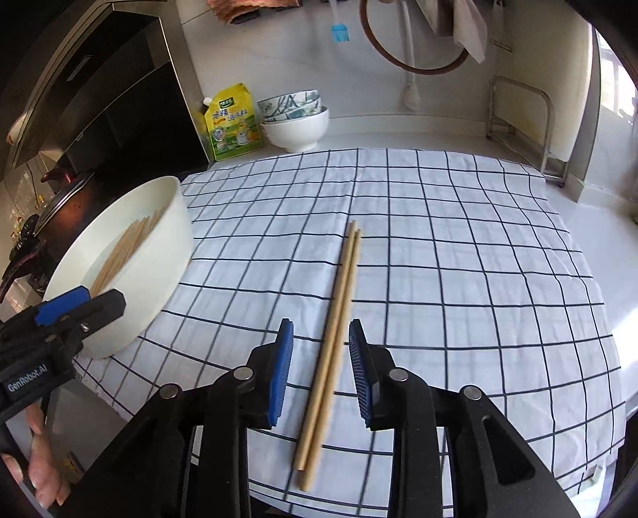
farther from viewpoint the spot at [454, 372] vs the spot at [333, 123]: The spot at [333, 123].
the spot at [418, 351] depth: 16.1 centimetres.
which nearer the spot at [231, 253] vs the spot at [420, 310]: The spot at [420, 310].
